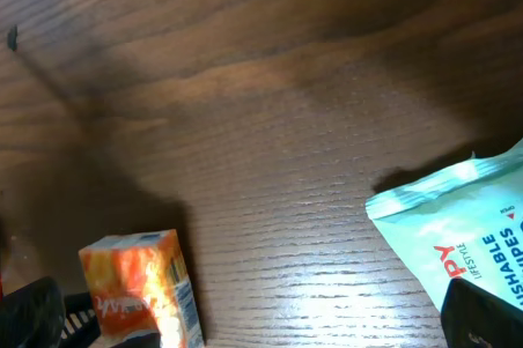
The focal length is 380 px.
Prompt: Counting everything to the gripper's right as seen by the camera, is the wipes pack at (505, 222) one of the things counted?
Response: Yes.

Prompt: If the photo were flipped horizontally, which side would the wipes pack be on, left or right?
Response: Left.

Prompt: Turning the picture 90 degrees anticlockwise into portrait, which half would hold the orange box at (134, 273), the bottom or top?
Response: Bottom.

